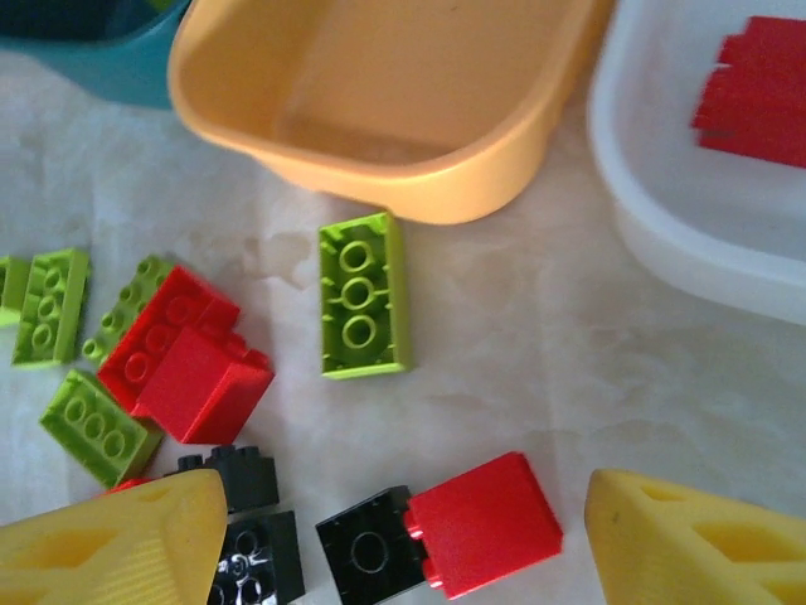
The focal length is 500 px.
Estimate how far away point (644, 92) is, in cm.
19.3
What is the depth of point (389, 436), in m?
0.200
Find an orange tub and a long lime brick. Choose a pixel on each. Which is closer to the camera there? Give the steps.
Orange tub: at (379, 76), depth ≈ 24.7 cm
Long lime brick: at (363, 294), depth ≈ 20.6 cm
Depths: 20.6 < 24.7
Closer: long lime brick
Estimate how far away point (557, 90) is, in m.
0.150
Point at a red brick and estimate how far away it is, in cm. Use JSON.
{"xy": [485, 522], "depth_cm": 15.1}
